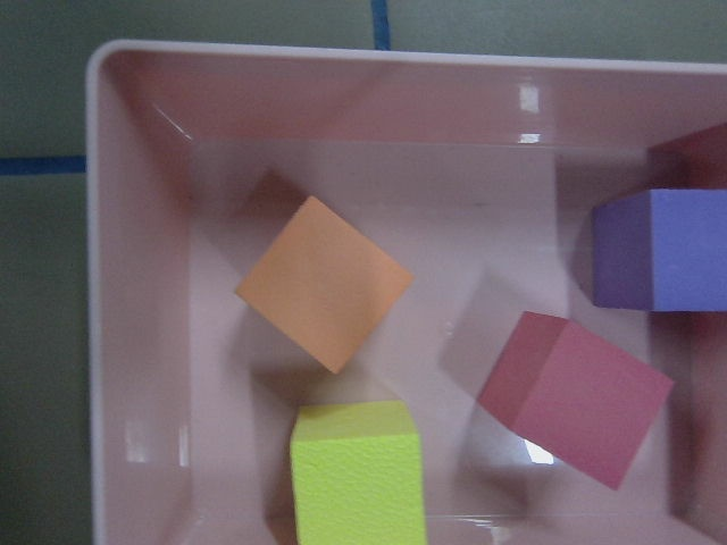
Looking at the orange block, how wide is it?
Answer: 63 millimeters
